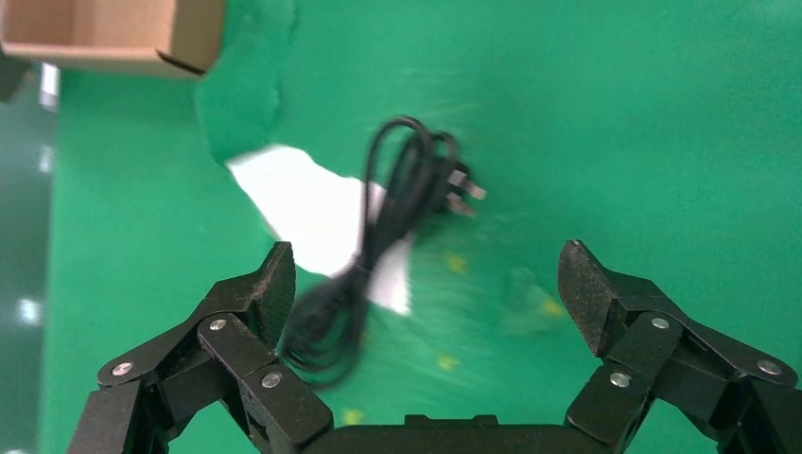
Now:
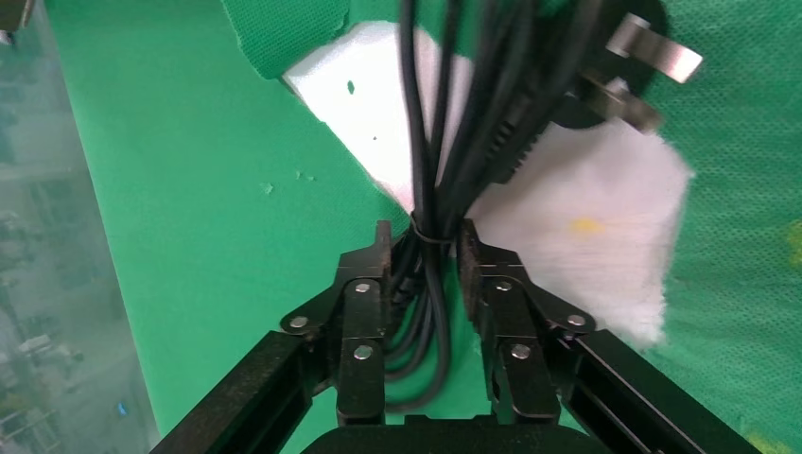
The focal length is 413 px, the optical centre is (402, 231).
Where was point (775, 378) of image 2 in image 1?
[460, 353]
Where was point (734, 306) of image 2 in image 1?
[440, 315]
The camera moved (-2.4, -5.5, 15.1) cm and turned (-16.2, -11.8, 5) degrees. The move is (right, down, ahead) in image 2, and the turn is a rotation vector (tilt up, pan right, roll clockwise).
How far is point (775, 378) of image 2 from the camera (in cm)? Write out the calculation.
Match in image 1: (460, 353)
Lens distortion: small
Without the rotation = (460, 353) rotated by (16.2, 11.8, -5) degrees = (552, 226)
Shift in x = 552 - 775 = -223 px
Pixels from centre = 552 - 402 = 150 px
Depth = (focal length × move right - pixels from centre × move ahead) / shift = (413 × (-2.4) - 150 × 15.1) / (-223) = (-991.2 - 2265) / (-223) = -3256.2 / (-223) = 14.6 cm
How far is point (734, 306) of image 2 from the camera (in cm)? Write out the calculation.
Match in image 1: (440, 315)
Lens distortion: small
Without the rotation = (440, 315) rotated by (16.2, 11.8, -5) degrees = (530, 190)
Shift in x = 530 - 734 = -204 px
Pixels from centre = 530 - 402 = 128 px
Depth = (focal length × move right - pixels from centre × move ahead) / shift = (413 × (-2.4) - 128 × 15.1) / (-204) = (-991.2 - 1932.8) / (-204) = -2924 / (-204) = 14.3 cm
